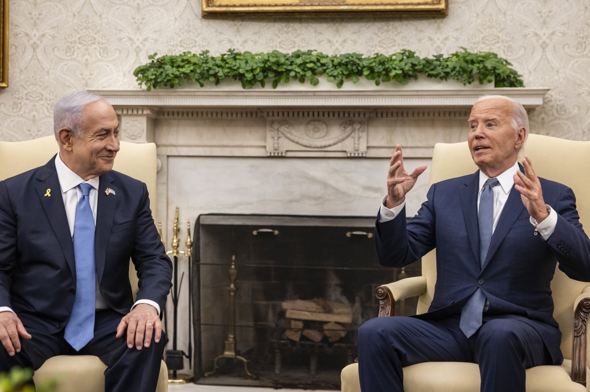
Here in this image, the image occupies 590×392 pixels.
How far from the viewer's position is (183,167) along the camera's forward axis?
12.8ft

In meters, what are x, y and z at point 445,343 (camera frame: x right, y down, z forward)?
(0.50, 0.49, 2.15)

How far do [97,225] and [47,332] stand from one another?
393mm

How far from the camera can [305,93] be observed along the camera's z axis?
3560 mm

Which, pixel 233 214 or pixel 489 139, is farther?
pixel 233 214

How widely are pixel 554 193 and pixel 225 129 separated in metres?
2.09

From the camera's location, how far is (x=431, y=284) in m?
2.59

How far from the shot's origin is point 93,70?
4.02 metres

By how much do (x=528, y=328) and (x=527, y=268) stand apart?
23cm

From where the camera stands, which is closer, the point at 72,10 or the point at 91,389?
the point at 91,389

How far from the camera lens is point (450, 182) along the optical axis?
2503 millimetres

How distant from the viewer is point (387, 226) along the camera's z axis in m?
2.24

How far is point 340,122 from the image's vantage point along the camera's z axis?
3757mm

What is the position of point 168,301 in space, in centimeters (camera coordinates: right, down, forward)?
(-77, 64, 390)

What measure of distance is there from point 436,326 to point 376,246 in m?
0.34

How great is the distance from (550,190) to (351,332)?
178 cm

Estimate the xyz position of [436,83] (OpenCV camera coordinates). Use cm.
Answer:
(78, -62, 356)

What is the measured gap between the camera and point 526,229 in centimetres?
220

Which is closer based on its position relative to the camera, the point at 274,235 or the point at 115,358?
the point at 115,358

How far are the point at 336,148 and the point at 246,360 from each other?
1.37 meters

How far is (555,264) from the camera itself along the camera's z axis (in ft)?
7.49
